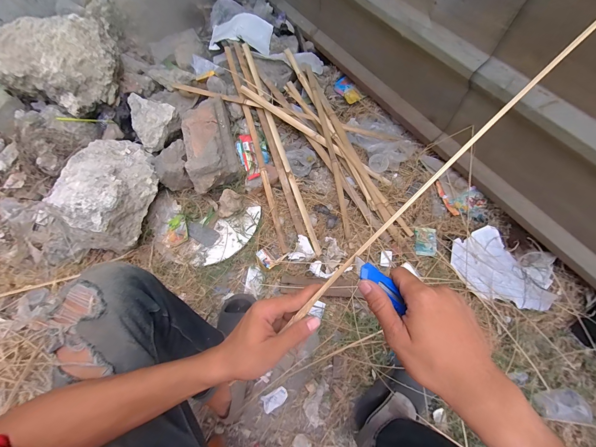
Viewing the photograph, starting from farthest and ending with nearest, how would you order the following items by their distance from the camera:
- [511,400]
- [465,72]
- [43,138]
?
1. [43,138]
2. [465,72]
3. [511,400]

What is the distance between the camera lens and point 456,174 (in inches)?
35.26

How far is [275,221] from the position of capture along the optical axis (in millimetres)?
858

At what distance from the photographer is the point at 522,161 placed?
780 mm

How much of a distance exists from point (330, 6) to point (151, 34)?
2.655ft

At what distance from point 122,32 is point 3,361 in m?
1.262

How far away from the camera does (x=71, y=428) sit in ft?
0.886

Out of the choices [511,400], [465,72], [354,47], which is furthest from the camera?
[354,47]

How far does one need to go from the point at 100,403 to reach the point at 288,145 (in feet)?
2.977

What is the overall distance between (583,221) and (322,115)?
85.2 centimetres

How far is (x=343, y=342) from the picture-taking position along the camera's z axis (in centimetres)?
73.0

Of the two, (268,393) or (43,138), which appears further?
(43,138)

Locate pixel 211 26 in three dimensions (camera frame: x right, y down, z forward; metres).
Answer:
(-0.395, -0.901, 1.186)

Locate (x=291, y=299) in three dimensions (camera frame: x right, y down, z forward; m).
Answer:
(-0.009, 0.093, 0.317)

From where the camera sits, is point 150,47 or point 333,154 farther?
point 150,47

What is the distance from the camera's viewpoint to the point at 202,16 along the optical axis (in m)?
1.216

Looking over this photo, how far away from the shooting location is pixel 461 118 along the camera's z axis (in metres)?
0.805

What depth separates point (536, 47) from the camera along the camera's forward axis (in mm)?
579

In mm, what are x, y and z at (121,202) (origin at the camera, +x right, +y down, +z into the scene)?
(-487, -59, 715)

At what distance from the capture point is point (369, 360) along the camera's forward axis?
70.8 centimetres

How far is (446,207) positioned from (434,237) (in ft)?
0.395

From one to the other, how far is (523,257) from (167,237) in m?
1.131

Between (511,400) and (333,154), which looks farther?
(333,154)
